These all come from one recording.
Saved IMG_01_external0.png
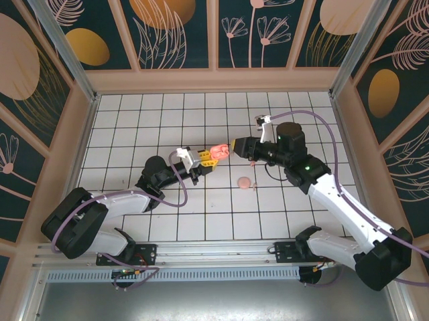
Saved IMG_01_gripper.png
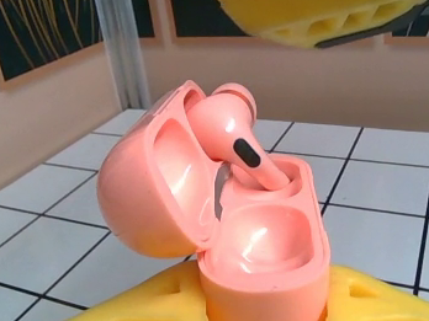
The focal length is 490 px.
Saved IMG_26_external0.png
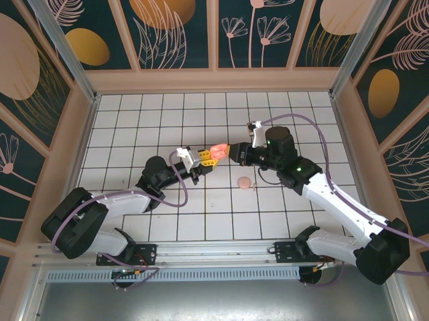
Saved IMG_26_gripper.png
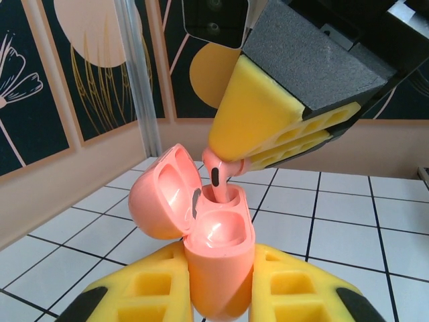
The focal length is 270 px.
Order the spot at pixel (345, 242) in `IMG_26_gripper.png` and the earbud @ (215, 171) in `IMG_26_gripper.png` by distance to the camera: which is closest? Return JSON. {"answer": "earbud @ (215, 171) in `IMG_26_gripper.png`"}
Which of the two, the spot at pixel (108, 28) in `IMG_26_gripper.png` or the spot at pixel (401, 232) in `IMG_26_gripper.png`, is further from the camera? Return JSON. {"answer": "spot at pixel (108, 28) in `IMG_26_gripper.png`"}
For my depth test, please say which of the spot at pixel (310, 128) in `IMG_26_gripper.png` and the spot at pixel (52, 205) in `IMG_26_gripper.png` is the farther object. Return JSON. {"answer": "spot at pixel (52, 205) in `IMG_26_gripper.png`"}
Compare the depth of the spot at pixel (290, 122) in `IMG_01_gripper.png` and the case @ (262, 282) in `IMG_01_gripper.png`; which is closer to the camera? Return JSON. {"answer": "case @ (262, 282) in `IMG_01_gripper.png`"}
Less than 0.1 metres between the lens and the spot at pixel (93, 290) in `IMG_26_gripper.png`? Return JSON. {"answer": true}
